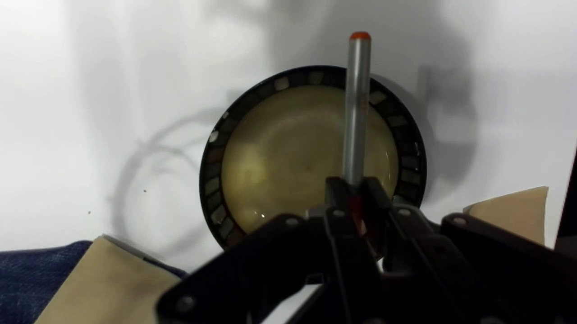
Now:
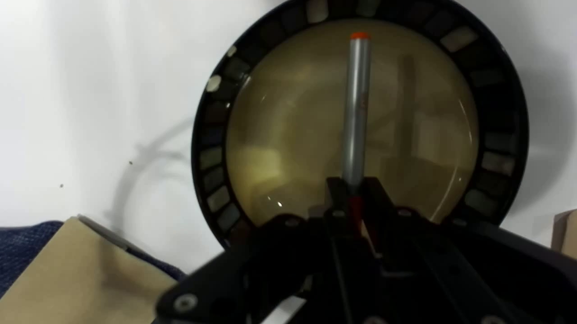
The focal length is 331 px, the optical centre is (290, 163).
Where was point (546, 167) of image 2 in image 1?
[453, 174]
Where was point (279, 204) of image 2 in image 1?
[263, 216]
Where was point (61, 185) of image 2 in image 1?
[89, 212]
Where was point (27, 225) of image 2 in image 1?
[62, 245]
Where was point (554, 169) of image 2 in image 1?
[458, 175]
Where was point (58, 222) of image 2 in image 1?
[87, 241]
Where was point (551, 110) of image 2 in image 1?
[451, 134]
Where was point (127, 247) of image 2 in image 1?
[143, 257]
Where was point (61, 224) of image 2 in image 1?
[90, 243]
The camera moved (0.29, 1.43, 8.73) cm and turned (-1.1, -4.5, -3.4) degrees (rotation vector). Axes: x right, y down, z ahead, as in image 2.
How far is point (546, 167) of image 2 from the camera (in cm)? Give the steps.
Match in image 1: (453, 174)
Lens distortion: small
Without the rotation = (453, 174) rotated by (1.1, 4.5, 3.4) degrees = (486, 179)
Shift in x = 486 - 546 = -60 px
Pixels from centre = 486 - 290 = 196 px
Depth = (focal length * move right - pixels from centre * move ahead) / shift = (331 * 0.29 - 196 * 8.73) / (-60) = (95.99 - 1711.08) / (-60) = -1615.09 / (-60) = 26.9 cm
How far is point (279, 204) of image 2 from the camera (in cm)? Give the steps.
Match in image 1: (263, 216)
Lens distortion: small
Without the rotation = (263, 216) rotated by (1.1, 4.5, 3.4) degrees = (286, 208)
Shift in x = 286 - 279 = 7 px, too small to triangulate
Depth by eye ≈ 24.5 cm
